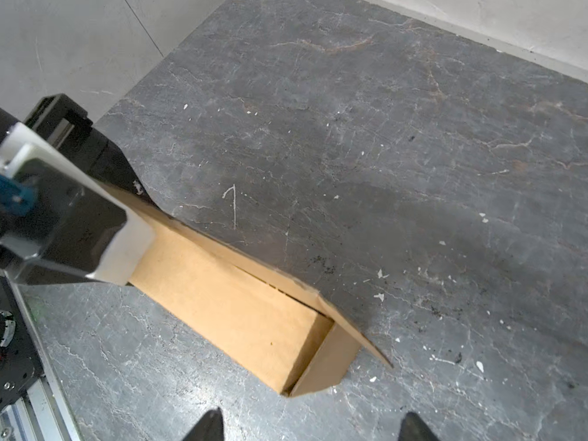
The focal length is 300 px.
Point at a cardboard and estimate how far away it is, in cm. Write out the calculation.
Position in the image: (260, 314)
Opposite edges: (204, 336), (260, 261)
Size in pixels = √((260 - 204)² + (336 - 261)²) = 94 px
Actual size ≈ 5.4 cm
Distance from the camera = focal length × actual size / size in pixels = 300 × 5.4 / 94 = 17.2 cm
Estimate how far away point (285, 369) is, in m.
0.16
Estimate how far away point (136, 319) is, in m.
0.39
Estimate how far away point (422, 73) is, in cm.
41.6
